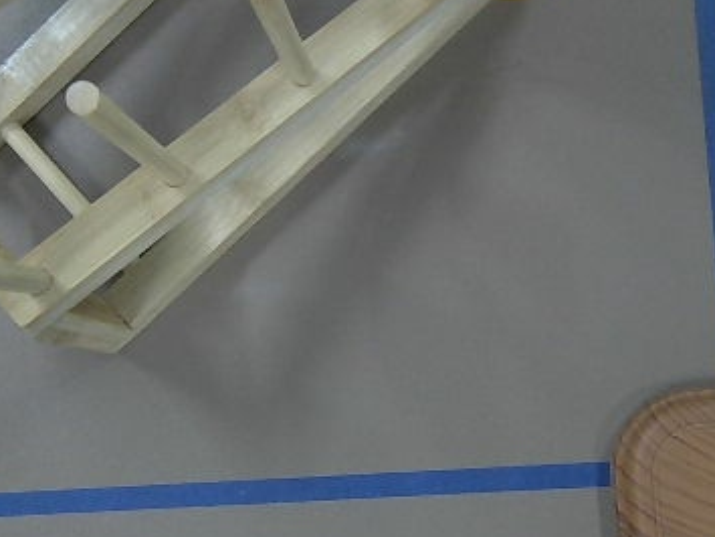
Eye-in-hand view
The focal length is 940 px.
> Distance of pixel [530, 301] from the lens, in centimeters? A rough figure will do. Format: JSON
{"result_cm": 39}
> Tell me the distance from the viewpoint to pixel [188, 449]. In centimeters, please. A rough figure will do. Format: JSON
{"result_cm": 40}
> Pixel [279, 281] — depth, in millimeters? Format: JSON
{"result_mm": 402}
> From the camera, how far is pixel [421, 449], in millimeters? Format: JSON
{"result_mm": 385}
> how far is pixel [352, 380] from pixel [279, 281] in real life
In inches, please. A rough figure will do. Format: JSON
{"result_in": 2}
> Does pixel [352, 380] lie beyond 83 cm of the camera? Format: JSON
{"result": false}
